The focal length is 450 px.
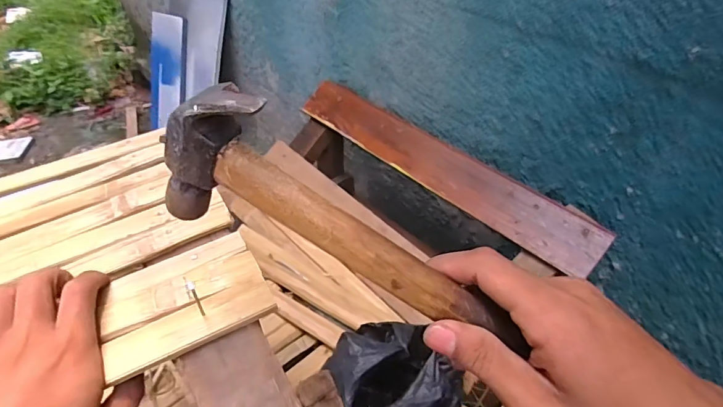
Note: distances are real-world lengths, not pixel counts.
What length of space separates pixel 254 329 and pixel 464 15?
59.8 centimetres

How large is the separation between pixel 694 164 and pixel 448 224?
490 mm

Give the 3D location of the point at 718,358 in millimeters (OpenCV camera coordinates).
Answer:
(532, 231, 677)

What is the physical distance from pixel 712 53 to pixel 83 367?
649 mm

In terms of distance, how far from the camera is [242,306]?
1.037 ft

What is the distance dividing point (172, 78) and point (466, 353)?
4.816 ft

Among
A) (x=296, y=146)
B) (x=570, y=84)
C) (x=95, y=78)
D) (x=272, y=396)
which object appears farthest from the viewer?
(x=95, y=78)

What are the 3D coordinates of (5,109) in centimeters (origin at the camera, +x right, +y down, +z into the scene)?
(-147.9, -39.1, 188.7)

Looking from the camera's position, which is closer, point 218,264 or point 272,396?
point 272,396

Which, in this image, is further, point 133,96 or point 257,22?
point 133,96

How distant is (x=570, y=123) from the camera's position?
26.30 inches

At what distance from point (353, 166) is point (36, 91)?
162.5 centimetres

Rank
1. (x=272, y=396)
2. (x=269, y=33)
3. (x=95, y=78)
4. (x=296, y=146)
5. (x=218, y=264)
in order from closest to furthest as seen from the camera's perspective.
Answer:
1. (x=272, y=396)
2. (x=218, y=264)
3. (x=296, y=146)
4. (x=269, y=33)
5. (x=95, y=78)

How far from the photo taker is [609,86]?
1.962 feet

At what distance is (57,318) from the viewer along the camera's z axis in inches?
11.25

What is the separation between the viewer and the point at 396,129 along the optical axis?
845 mm

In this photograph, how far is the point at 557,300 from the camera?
0.195 meters

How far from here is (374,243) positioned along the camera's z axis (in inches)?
8.66

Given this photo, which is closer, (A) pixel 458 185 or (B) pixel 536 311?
(B) pixel 536 311

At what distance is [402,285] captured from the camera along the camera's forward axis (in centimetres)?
22.1

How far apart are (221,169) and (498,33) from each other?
59.1 centimetres

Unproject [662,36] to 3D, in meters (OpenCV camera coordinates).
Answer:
(0.347, -0.193, 0.523)

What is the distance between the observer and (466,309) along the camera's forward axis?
0.221 m
